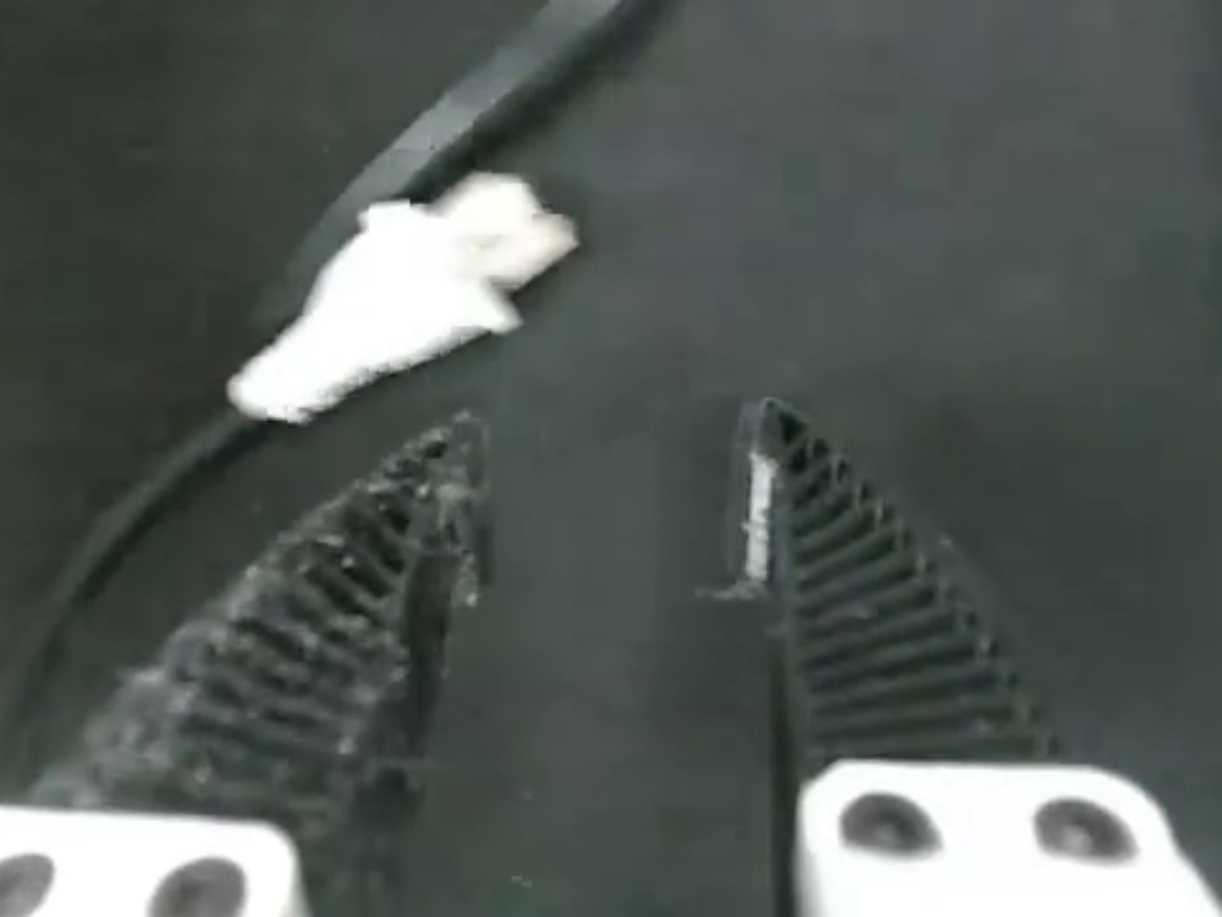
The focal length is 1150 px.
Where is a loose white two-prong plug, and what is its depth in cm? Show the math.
Position in the image: (395, 296)
Opposite edges: (273, 341), (562, 214)
Size in the image = sqrt((562 - 273)^2 + (341 - 214)^2) = 316 px
Actual size: about 4.9 cm
Depth = focal length * actual size / size in the image = 1150 * 4.9 / 316 = 17.8 cm
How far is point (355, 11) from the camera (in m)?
0.178
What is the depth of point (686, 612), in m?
0.189
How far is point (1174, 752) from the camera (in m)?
0.195
